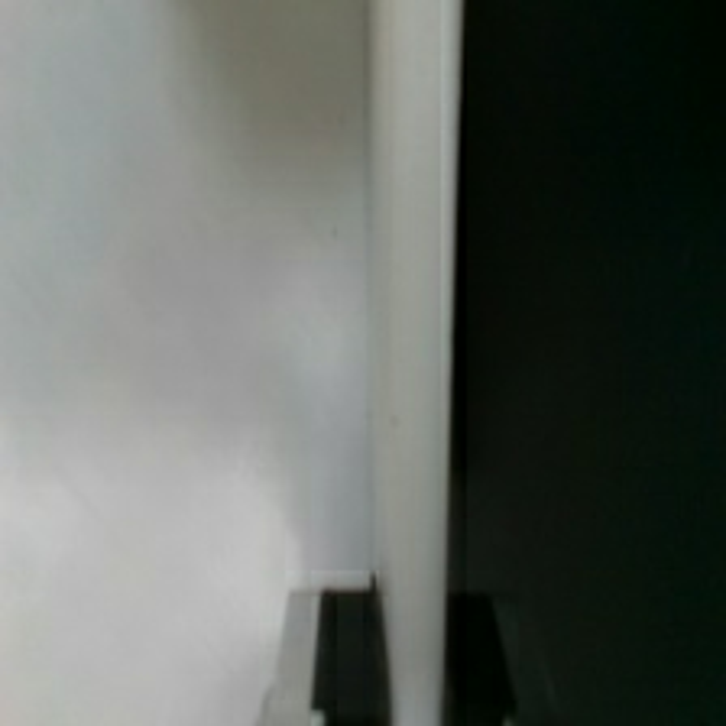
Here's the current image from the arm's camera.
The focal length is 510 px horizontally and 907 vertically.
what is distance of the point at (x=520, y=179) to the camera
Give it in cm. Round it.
9

